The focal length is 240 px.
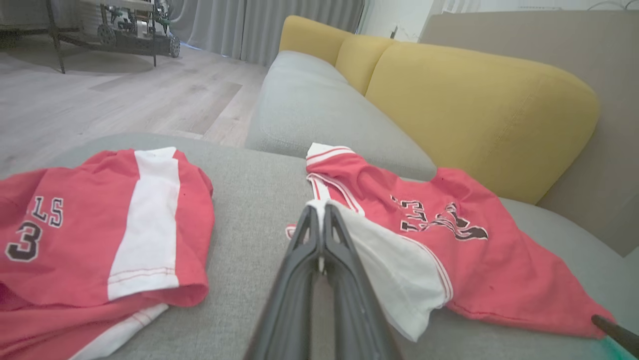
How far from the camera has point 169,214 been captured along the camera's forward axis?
0.681 feet

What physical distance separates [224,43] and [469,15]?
118.73 inches

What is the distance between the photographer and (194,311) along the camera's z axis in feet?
0.581

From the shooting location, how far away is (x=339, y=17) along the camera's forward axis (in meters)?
3.125

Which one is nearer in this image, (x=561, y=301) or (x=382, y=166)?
(x=561, y=301)

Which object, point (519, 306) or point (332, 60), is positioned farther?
point (332, 60)

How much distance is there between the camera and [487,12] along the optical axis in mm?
1095

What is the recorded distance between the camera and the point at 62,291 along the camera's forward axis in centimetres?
14.7

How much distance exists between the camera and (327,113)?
757 millimetres

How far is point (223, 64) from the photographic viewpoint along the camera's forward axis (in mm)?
2751

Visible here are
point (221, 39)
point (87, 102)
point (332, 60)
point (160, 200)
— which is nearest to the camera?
point (160, 200)

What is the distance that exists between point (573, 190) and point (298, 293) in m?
0.954

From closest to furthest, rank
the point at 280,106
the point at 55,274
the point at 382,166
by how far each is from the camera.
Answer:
the point at 55,274 → the point at 382,166 → the point at 280,106

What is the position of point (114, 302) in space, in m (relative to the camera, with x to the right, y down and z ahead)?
(-0.132, 0.071, 0.150)

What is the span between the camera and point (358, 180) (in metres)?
0.351

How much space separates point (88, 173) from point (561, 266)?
56.2 centimetres

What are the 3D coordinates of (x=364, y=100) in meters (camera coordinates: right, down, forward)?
(0.215, -0.441, 1.183)

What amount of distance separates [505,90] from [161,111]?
1526mm

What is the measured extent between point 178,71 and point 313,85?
163.1 centimetres

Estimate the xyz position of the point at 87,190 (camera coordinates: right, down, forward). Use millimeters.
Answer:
(-198, 0, 199)

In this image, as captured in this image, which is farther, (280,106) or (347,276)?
(280,106)

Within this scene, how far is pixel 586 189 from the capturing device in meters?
0.644

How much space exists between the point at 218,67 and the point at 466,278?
9.716ft
